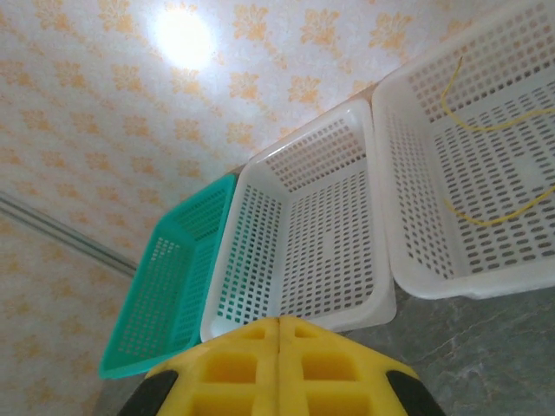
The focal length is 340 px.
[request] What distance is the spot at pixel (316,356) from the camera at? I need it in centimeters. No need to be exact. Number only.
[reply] 7
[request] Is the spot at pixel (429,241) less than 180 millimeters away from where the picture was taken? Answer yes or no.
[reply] no
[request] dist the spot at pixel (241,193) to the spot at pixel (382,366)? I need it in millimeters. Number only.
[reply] 539
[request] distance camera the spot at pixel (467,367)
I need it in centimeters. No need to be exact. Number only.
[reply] 32
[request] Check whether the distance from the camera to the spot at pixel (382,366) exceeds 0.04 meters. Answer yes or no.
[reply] yes
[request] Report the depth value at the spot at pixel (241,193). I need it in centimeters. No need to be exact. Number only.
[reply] 59
